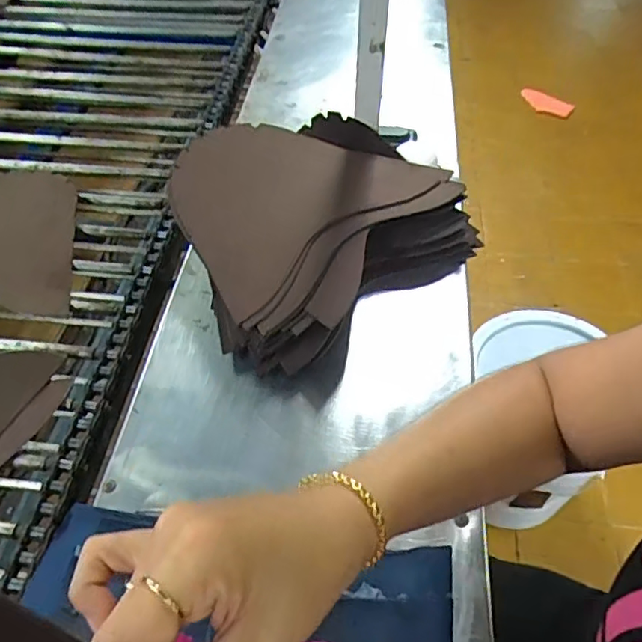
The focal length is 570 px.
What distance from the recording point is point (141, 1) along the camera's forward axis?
111.2cm

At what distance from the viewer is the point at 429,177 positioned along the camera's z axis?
618 millimetres

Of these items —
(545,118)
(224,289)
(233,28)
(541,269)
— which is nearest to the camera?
(224,289)

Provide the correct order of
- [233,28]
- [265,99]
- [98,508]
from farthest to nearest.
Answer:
[233,28], [265,99], [98,508]

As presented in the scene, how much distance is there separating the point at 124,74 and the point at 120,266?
42.5 centimetres

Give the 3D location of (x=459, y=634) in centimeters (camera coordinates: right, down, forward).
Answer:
(9.3, 21.1, 38.7)

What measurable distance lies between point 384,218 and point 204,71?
512 mm

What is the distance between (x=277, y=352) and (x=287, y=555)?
0.292 metres

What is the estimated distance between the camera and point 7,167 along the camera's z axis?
0.747 m

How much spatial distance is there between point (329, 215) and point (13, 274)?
348 mm

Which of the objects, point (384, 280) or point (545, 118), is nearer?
point (384, 280)

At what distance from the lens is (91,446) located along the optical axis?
49.1 centimetres

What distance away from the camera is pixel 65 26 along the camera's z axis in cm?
103.1

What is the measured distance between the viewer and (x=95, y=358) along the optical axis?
55.1cm

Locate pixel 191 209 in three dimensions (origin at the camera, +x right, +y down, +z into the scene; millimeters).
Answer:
(-127, -109, 563)

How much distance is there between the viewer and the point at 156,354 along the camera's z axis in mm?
533

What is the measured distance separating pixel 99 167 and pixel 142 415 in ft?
1.321

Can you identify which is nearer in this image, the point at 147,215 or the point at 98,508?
the point at 98,508

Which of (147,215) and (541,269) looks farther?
(541,269)

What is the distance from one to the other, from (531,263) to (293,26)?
3.158 feet

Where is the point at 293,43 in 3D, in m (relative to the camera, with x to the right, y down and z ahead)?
(-0.044, -0.444, 0.919)

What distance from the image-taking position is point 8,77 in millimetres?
904

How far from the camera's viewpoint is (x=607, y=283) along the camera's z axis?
1.577 m
